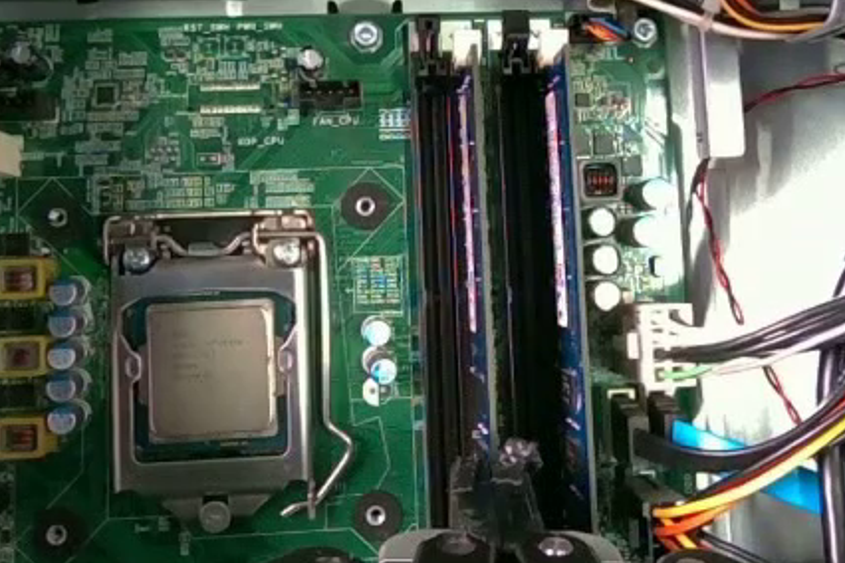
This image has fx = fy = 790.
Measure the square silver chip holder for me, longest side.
7.2 cm
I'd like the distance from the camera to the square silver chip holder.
18.5 cm
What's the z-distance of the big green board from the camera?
19.8 cm
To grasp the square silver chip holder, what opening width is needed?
5.0 cm
